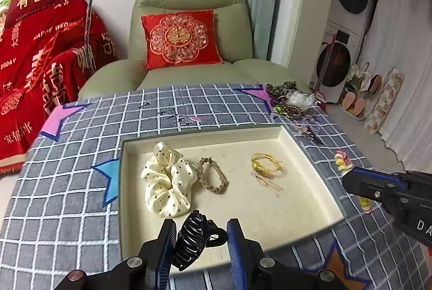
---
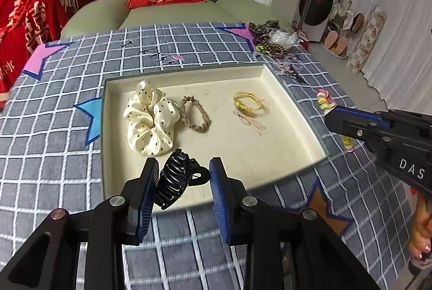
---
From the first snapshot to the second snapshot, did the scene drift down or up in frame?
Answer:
up
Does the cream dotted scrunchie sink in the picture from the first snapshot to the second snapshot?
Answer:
no
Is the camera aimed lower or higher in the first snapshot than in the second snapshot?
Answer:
higher
